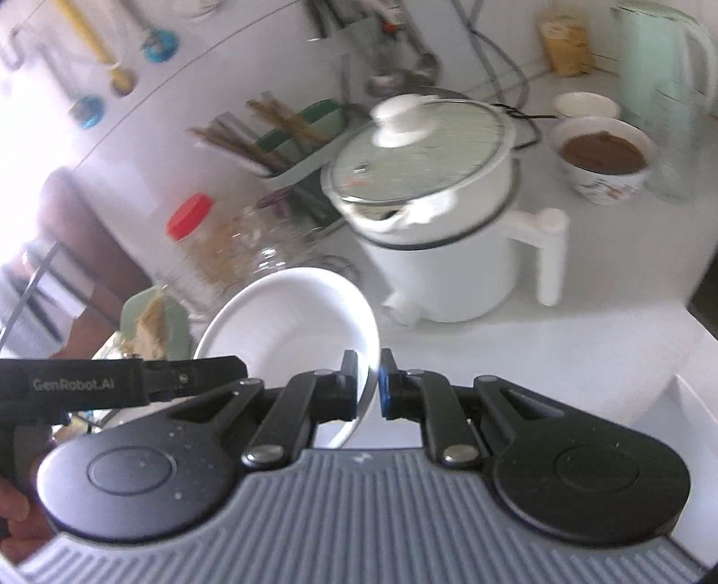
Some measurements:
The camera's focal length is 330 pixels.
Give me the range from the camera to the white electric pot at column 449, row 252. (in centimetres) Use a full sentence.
The white electric pot at column 449, row 252 appears at a camera distance of 26.6cm.
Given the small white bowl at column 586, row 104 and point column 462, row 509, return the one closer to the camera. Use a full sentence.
Checking the small white bowl at column 586, row 104 against point column 462, row 509, the one with less depth is point column 462, row 509.
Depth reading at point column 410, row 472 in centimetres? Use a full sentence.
The estimated depth of point column 410, row 472 from the camera is 4.7cm.
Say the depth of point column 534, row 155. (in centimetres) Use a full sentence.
The camera's distance to point column 534, row 155 comes out to 47.4cm.
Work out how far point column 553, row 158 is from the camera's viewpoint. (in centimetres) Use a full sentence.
The camera sees point column 553, row 158 at a depth of 45.1cm.
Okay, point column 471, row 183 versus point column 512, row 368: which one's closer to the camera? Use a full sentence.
Between point column 471, row 183 and point column 512, row 368, the one that comes first in depth is point column 471, row 183.
